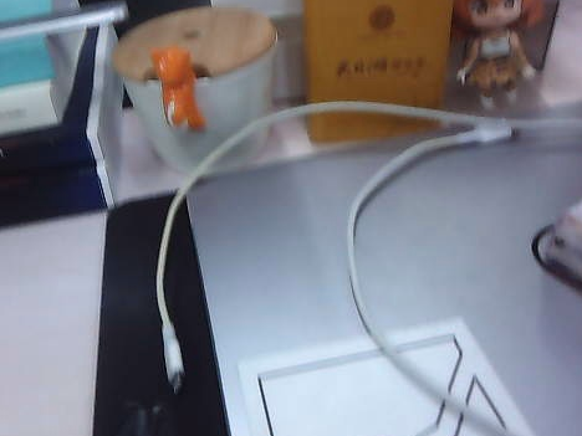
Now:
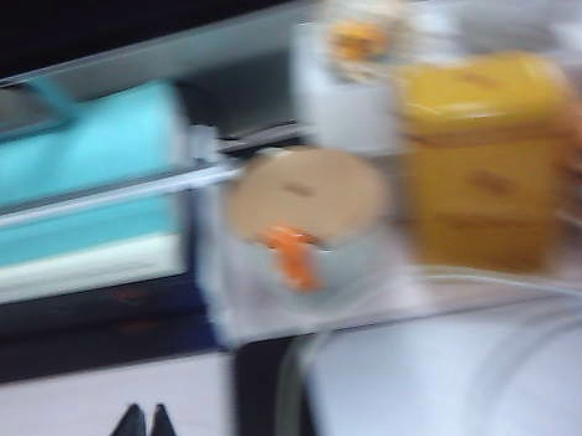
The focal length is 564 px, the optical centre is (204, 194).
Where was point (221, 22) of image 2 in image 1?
out of view
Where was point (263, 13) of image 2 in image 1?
out of view
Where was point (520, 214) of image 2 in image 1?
[416, 57]
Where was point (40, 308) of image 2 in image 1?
out of view
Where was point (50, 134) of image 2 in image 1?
out of view
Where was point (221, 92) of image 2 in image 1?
out of view
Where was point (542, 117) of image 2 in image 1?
out of view
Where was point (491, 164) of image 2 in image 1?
out of view
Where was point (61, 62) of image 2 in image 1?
out of view
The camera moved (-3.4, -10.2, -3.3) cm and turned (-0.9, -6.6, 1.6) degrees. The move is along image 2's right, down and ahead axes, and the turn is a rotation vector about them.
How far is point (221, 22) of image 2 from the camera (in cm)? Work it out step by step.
Match in image 1: out of view, so can't triangulate
Depth ≈ 38.6 cm
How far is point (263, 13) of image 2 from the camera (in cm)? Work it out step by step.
Match in image 1: out of view, so can't triangulate
Depth ≈ 38.2 cm
